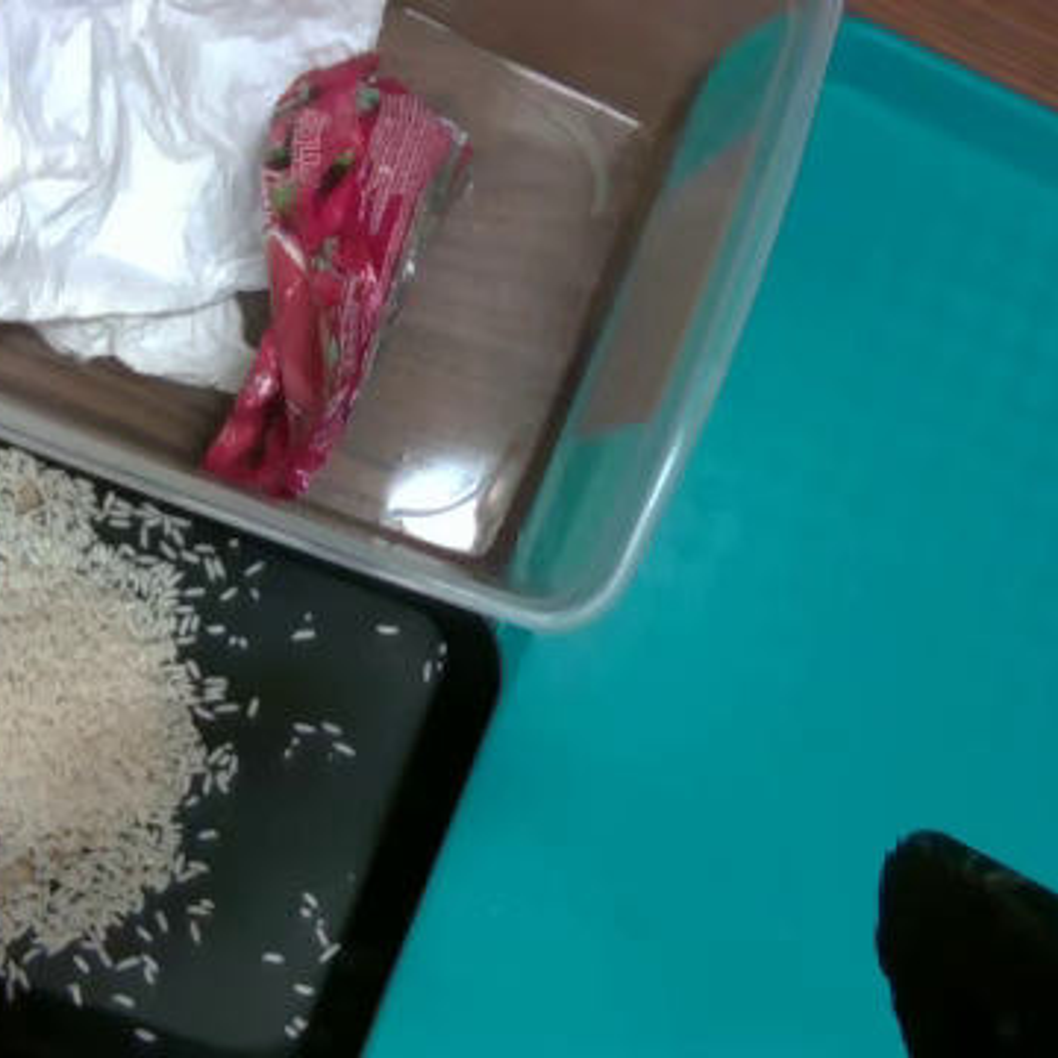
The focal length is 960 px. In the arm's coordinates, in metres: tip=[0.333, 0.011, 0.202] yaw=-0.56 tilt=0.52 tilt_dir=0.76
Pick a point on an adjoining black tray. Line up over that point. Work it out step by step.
Adjoining black tray: pixel (330, 824)
Going straight down, the gripper lands at: (336, 666)
Error right in the picture ≈ -0.001 m
Error up in the picture ≈ -0.049 m
Picture right, in the arm's axes = (cos(yaw), sin(yaw)) = (cos(-0.56), sin(-0.56)) = (0.847, -0.531)
Picture up, in the arm's axes = (-sin(yaw), cos(yaw)) = (0.531, 0.847)
Move = error right × picture right + error up × picture up = -0.001 × (0.847, -0.531) + (-0.049) × (0.531, 0.847) = (-0.027, -0.041) m
Target = tip + move = (0.333, 0.011) + (-0.027, -0.041) = (0.306, -0.030) m
Length of the move = √((-0.027)² + (-0.041)²) = 0.049 m
Lined up before the move (within 0.02 m)? 0.049 ≥ 0.02, so no
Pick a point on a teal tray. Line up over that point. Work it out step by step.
Teal tray: pixel (985, 627)
Going straight down, the gripper lands at: (336, 666)
Error right in the picture ≈ 0.222 m
Error up in the picture ≈ 0.012 m
Picture right, in the arm's axes = (cos(yaw), sin(yaw)) = (cos(-0.56), sin(-0.56)) = (0.847, -0.531)
Picture up, in the arm's axes = (-sin(yaw), cos(yaw)) = (0.531, 0.847)
Move = error right × picture right + error up × picture up = 0.222 × (0.847, -0.531) + 0.012 × (0.531, 0.847) = (0.194, -0.108) m
Target = tip + move = (0.333, 0.011) + (0.194, -0.108) = (0.527, -0.097) m
Length of the move = √(0.194² + (-0.108)²) = 0.222 m
Lined up before the move (within 0.02 m)? 0.222 ≥ 0.02, so no
